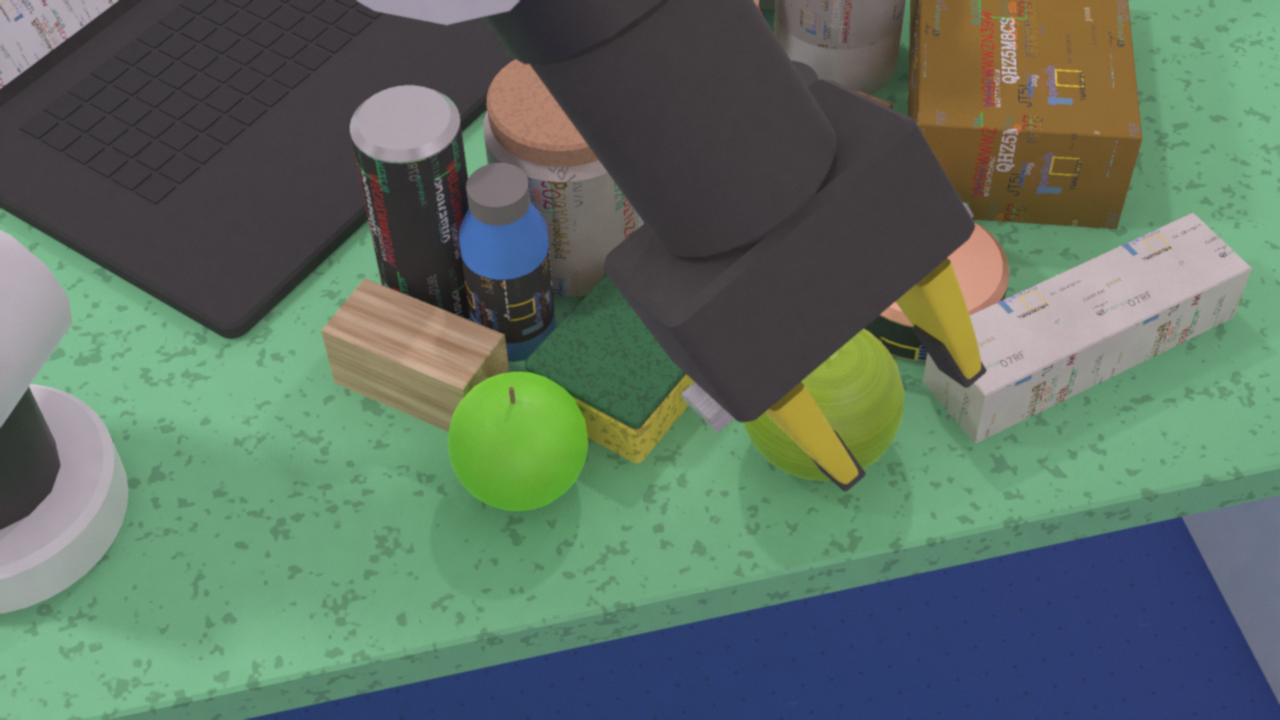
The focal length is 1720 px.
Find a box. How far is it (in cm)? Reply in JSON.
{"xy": [1093, 324], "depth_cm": 85.9}
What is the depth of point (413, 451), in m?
0.868
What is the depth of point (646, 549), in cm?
82.8
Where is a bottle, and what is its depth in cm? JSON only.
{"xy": [507, 259], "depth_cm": 84.3}
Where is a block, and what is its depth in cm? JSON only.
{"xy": [410, 353], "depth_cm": 85.2}
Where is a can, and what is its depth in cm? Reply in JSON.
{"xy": [414, 192], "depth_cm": 83.0}
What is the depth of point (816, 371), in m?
0.803
